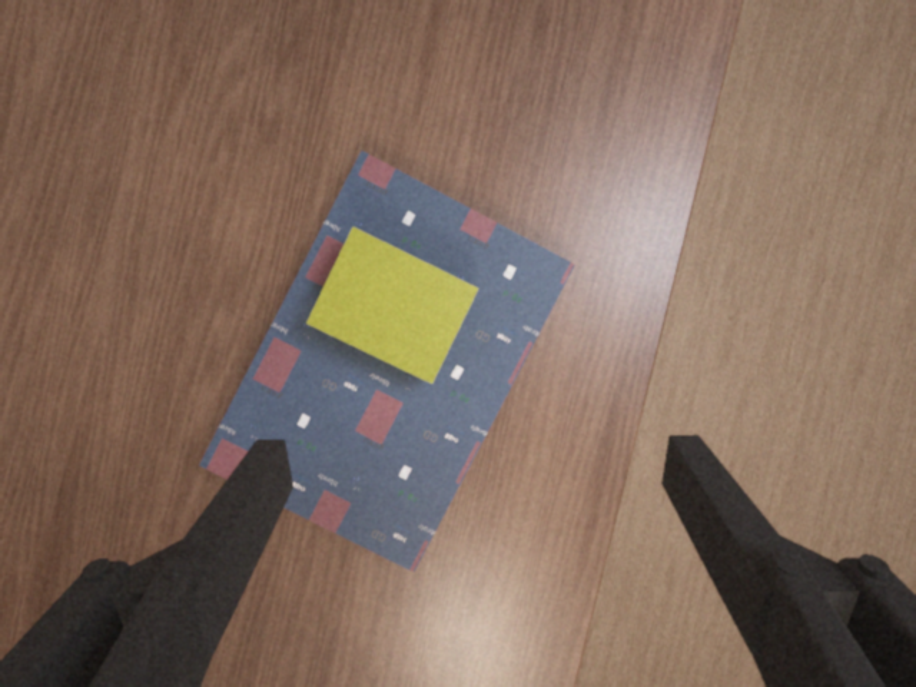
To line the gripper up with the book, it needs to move 5.6 cm to the left.
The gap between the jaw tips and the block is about 13.2 cm.
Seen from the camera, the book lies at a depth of 29.2 cm.
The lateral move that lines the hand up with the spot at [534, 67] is 3.5 cm to the right.
